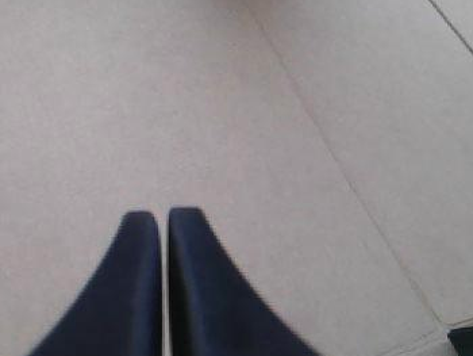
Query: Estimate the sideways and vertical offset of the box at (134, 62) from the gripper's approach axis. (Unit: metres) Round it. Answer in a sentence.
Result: The in-plane displacement from the gripper axis to the box at (134, 62) amounts to 0.01 m left and 0.04 m down.
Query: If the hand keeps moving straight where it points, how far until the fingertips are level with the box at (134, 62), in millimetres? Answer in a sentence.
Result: The gripper's remaining advance to be level with the box at (134, 62) is 211 mm.
